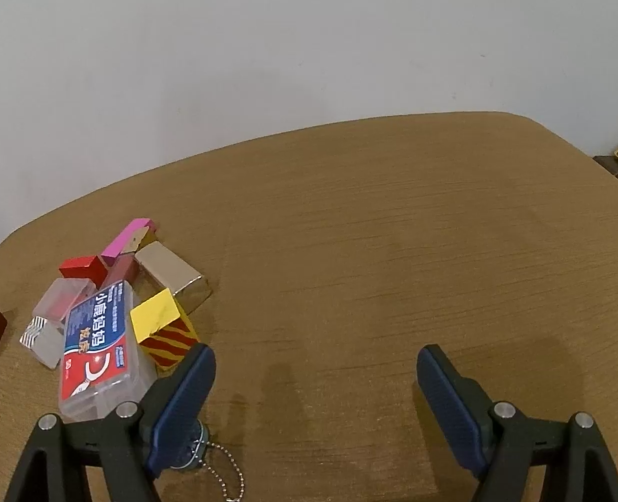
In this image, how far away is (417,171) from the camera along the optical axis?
0.784ft

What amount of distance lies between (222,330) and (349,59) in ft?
1.301

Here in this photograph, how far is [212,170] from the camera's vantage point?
346 millimetres

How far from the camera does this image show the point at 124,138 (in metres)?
0.465

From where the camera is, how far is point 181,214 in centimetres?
28.6

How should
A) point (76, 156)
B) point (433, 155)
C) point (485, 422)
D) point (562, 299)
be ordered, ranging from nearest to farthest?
point (485, 422), point (562, 299), point (433, 155), point (76, 156)

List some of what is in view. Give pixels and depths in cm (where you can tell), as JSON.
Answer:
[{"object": "red block", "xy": [83, 268], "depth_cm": 20.2}, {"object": "beige box", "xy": [173, 278], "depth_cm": 18.4}, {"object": "pink bar", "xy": [117, 245], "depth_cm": 23.8}, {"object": "small ball chain", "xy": [228, 475]}]

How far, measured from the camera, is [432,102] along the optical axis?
1.327 feet

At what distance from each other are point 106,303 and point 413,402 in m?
0.177

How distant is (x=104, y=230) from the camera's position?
12.86 inches

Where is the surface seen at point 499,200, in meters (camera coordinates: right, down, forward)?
(0.137, -0.038, 0.190)

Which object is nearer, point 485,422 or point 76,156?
point 485,422

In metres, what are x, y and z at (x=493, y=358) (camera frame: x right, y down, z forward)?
(0.082, 0.047, 0.113)

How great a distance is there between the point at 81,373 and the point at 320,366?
0.417 feet

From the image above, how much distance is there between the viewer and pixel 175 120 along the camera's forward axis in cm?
44.8

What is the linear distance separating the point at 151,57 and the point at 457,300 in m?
0.516

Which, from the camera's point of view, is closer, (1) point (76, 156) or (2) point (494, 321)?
(2) point (494, 321)

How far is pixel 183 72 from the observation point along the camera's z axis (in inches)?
15.42
